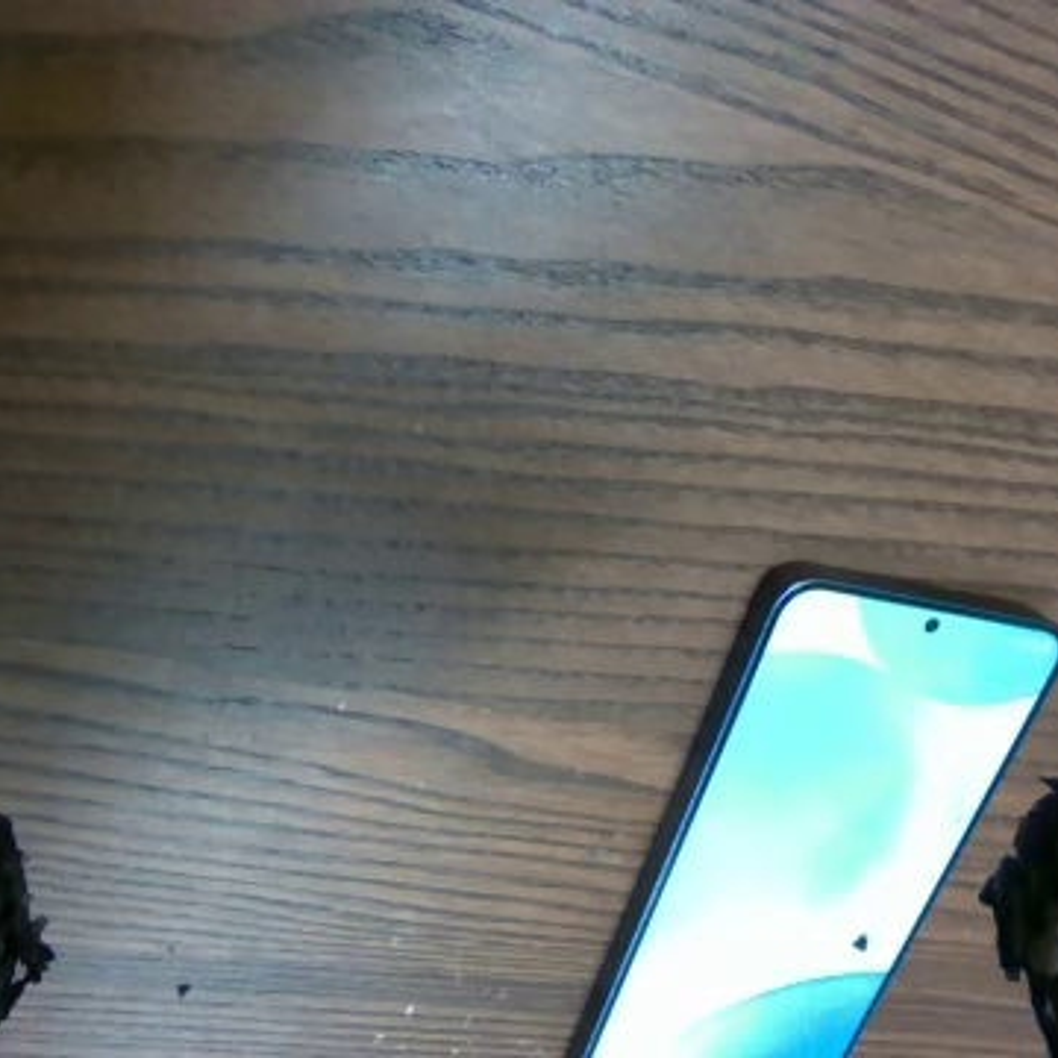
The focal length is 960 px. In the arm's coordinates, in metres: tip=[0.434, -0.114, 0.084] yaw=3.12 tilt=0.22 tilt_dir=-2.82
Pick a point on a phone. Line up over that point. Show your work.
Phone: pixel (886, 680)
Going straight down, the gripper lands at: (384, 535)
Gap right in the image: about 0.106 m
Gap up in the image: about -0.038 m
Image right, in the arm's axes = (cos(yaw), sin(yaw)) = (cos(3.12), sin(3.12)) = (-1.000, 0.022)
Image up, in the arm's axes = (-sin(yaw), cos(yaw)) = (-0.022, -1.000)
Move = gap right * image right + gap up * image up = 0.106 * (-1.000, 0.022) + (-0.038) * (-0.022, -1.000) = (-0.105, 0.040) m
Target = tip + move = (0.434, -0.114) + (-0.105, 0.040) = (0.329, -0.074) m
Distance to move = sqrt((-0.105)^2 + 0.040^2) = 0.112 m
Lined up before the move (within 0.02 m)? 0.112 >= 0.02, so no
